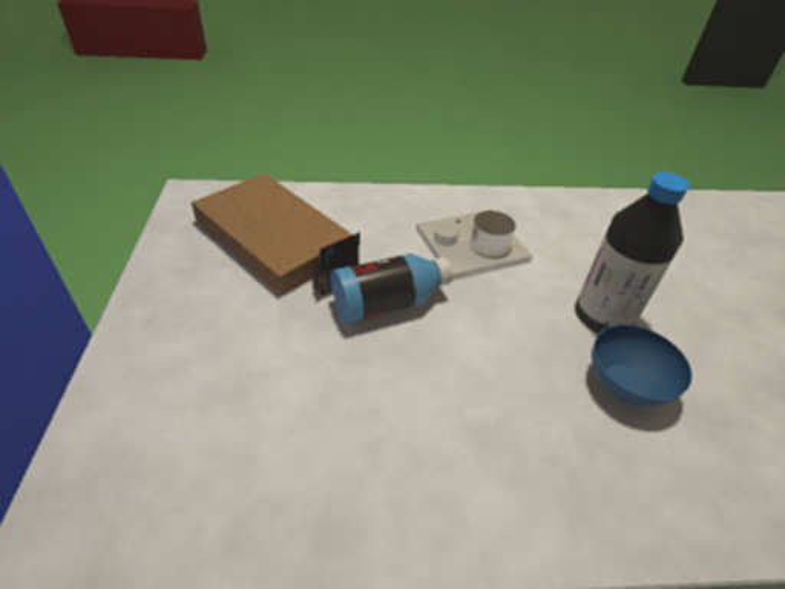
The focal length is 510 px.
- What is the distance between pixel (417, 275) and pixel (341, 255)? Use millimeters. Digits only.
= 84
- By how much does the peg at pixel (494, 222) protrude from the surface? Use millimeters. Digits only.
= 31
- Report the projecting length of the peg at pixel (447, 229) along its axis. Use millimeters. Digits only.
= 13
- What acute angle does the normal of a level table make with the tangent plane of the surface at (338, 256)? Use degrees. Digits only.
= 0
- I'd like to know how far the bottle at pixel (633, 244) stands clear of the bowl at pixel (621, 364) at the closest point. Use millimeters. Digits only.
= 17
